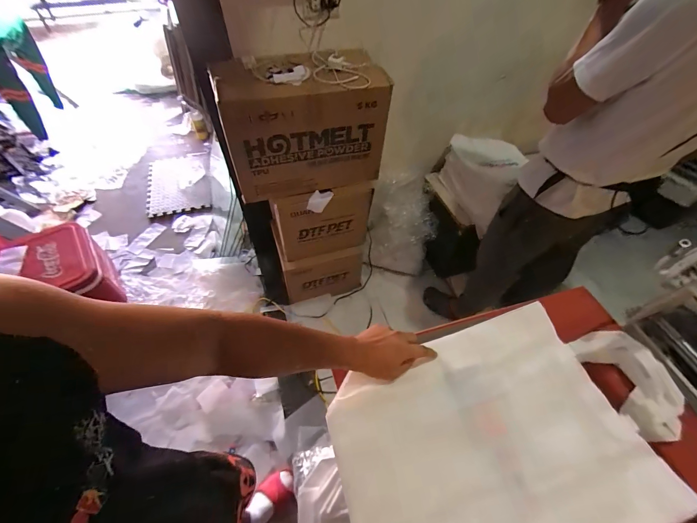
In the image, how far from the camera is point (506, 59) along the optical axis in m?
1.374

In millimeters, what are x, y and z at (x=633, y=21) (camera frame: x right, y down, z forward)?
(547, -460, 593)

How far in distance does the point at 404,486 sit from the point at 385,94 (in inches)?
39.44

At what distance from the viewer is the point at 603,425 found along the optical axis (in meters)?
0.507

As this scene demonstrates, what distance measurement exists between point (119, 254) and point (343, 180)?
4.846ft

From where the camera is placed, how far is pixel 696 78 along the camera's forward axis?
0.588m

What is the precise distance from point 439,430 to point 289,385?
100.2 centimetres

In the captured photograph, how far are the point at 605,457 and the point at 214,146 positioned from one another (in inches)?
109.65

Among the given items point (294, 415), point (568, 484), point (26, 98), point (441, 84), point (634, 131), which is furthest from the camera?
point (26, 98)

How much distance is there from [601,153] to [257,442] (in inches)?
60.45

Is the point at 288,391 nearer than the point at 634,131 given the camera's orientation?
No

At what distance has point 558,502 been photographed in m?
0.453

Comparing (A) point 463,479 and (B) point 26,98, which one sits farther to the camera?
(B) point 26,98

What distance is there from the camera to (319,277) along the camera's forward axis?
1.512 meters

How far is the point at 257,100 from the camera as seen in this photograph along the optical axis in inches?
35.92

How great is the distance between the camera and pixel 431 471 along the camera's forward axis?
477 mm

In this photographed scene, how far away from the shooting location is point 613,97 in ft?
2.265

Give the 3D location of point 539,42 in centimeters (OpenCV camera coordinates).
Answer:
(81.3, -93.0, 131.2)

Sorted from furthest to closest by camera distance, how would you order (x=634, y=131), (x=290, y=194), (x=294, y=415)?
(x=294, y=415) → (x=290, y=194) → (x=634, y=131)

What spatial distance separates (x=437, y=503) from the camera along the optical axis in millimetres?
454

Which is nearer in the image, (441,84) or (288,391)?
(288,391)

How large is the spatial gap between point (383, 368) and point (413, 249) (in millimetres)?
1216

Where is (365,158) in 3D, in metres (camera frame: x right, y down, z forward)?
(0.065, -0.390, 1.166)
